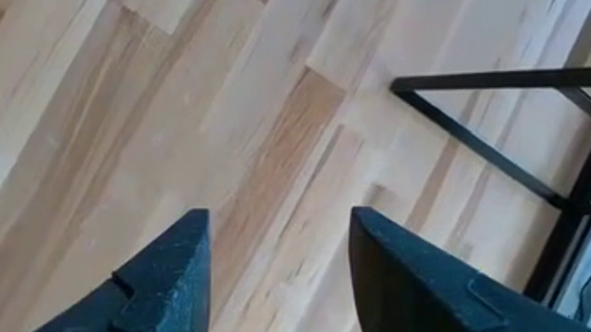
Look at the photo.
Next, the distance between the surface at (56, 291) and the surface at (426, 322). In centimeters, please.
Answer:
29.7 centimetres
Between the surface at (426, 322) and the surface at (586, 182), how much farther out is the latter? In centimeters, please.
Answer:
41.1 centimetres
Of the surface at (56, 291) and the surface at (317, 137), which sits deeper in the scene?
Answer:
the surface at (317, 137)
